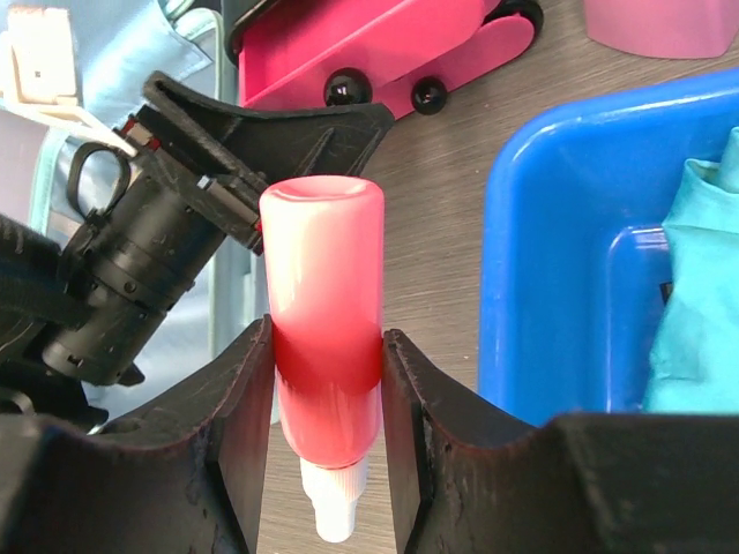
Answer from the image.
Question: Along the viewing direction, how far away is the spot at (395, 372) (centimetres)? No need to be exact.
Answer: 11cm.

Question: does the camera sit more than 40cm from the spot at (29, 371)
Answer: No.

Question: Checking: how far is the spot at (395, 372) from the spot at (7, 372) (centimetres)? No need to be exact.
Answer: 21cm.

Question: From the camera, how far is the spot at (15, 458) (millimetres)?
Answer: 32mm.

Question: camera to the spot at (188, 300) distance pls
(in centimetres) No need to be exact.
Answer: 59cm.

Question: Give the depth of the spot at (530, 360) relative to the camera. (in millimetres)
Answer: 271mm.

